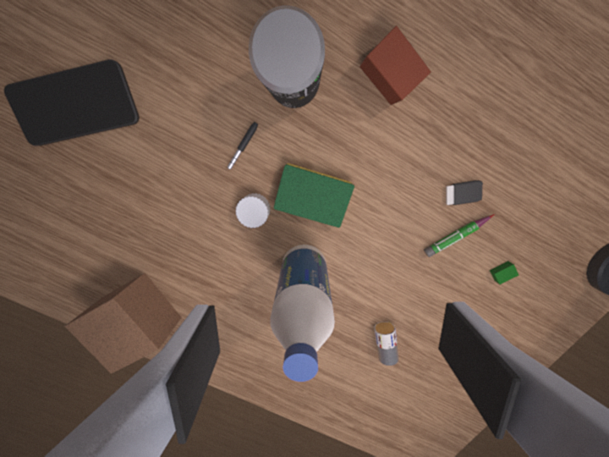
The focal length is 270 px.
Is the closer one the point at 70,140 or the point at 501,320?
the point at 70,140

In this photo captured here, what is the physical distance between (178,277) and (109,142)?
215mm

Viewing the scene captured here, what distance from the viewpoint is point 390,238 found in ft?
1.345

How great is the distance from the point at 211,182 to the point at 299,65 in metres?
0.214

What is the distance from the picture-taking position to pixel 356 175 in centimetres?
38.3

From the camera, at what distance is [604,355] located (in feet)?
4.358

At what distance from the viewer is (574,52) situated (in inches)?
13.14

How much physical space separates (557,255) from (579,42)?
0.283 meters

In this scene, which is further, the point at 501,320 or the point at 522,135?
the point at 501,320

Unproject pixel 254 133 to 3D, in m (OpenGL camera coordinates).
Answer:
(-0.067, 0.126, -0.362)

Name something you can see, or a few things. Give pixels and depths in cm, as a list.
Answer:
- marker (455,236): 39.4 cm
- bottle (302,311): 26.8 cm
- can (288,55): 23.3 cm
- box (395,67): 30.0 cm
- sponge (313,195): 36.7 cm
- plug (244,144): 36.3 cm

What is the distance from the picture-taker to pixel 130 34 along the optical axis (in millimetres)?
335

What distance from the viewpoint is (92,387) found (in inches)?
56.63

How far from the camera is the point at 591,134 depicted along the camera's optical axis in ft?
1.186

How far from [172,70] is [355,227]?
0.320 metres

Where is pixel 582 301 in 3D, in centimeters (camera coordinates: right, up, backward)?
(44.5, -11.7, -43.7)

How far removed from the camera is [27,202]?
0.402 m

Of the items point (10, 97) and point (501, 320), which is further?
point (501, 320)
